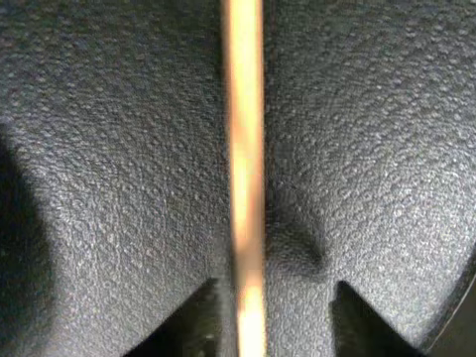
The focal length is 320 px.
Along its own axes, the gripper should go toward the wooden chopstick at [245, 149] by 0.007m left and 0.043m up.
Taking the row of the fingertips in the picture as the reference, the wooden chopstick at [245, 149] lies above it.
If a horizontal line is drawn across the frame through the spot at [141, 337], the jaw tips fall above it.
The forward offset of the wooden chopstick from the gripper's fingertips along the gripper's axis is 0.007m.
